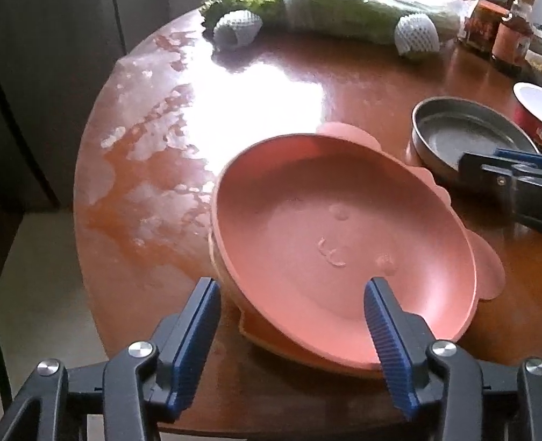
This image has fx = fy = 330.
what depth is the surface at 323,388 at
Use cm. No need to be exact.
15 centimetres, roughly.
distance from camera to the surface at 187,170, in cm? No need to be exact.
Around 25 centimetres.
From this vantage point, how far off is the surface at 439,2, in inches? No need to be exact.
About 15 inches from the camera.
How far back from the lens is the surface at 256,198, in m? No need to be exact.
Roughly 0.19 metres.
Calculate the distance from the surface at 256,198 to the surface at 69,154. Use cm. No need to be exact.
My estimate is 109 centimetres.
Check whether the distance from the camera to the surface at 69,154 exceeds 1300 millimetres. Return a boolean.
False
